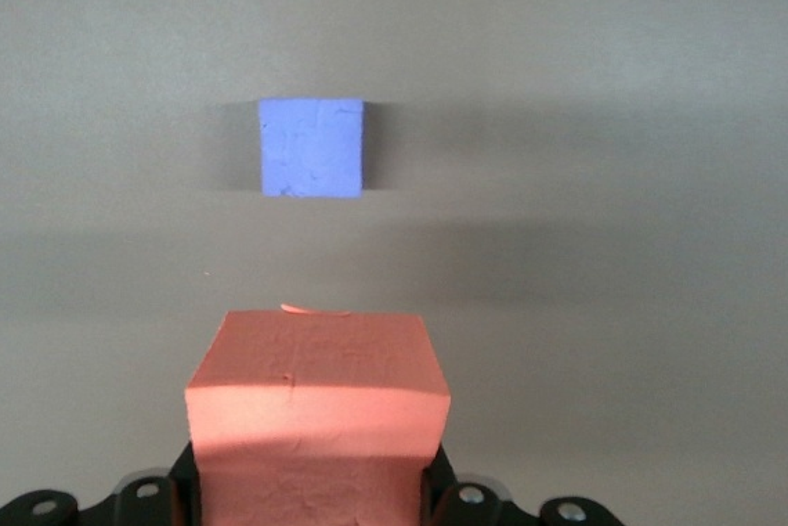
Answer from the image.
Which is farther away in this picture, the orange block @ (318, 407) or the purple block @ (310, 136)?
Answer: the purple block
Give me the direct distance from the orange block @ (318, 407) to the purple block @ (310, 136). Roughly is fine.
Answer: 9 inches
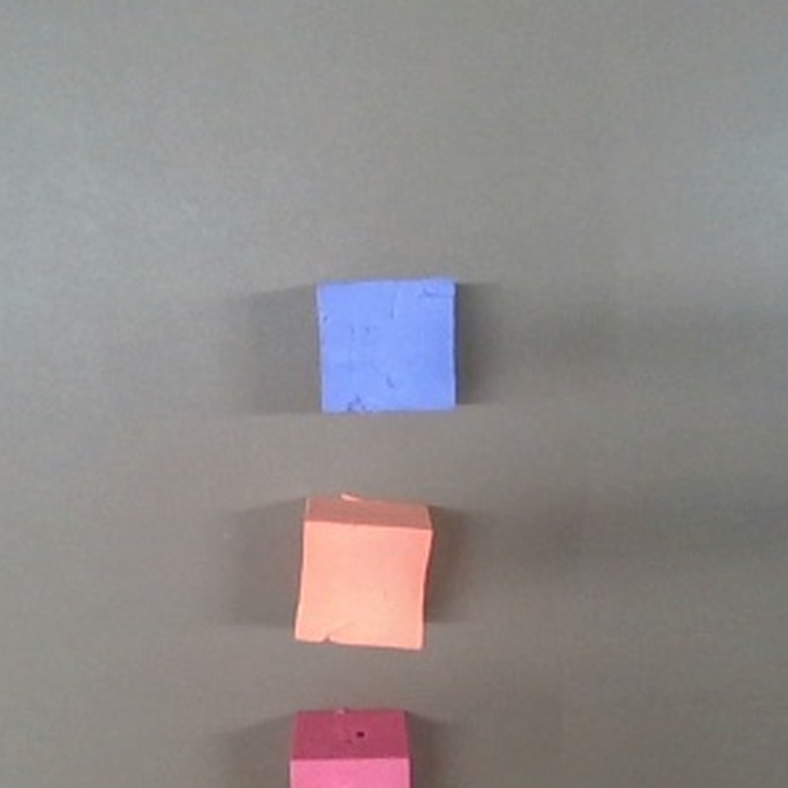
Give me the direct distance from the purple block @ (387, 331) to the orange block @ (368, 547). Roughly is fine.
Answer: 4 inches
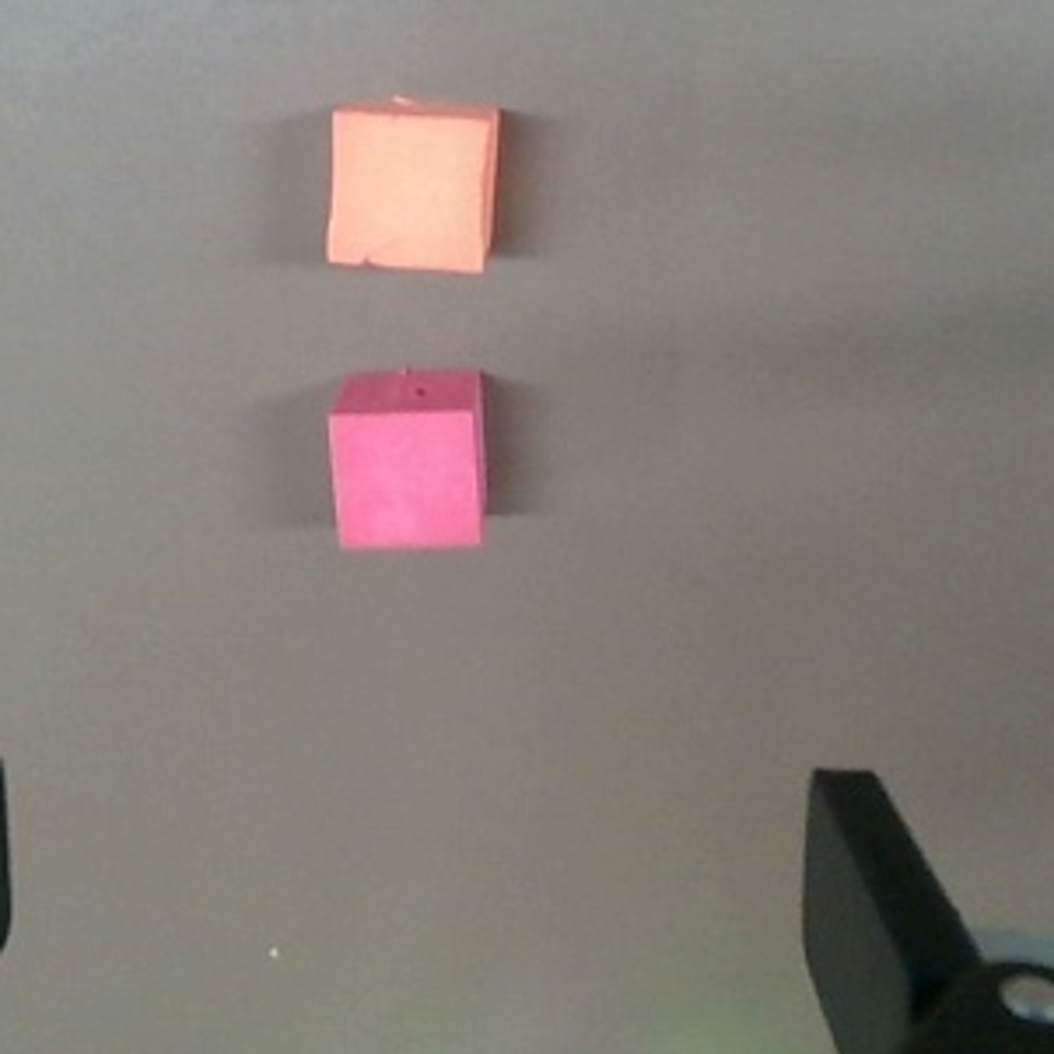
Give me the direct distance from the orange block @ (418, 162) to the pinkish-red block @ (400, 425). Roughly is fine.
Answer: 4 inches
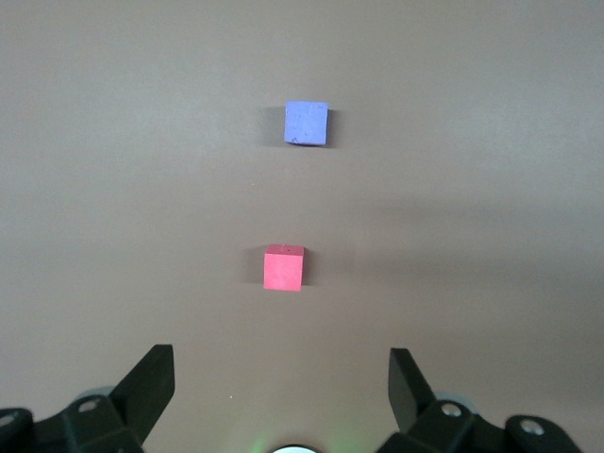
Give me the direct distance from the pinkish-red block @ (284, 260) to the purple block @ (305, 115). Roughly is fine.
Answer: 9 inches
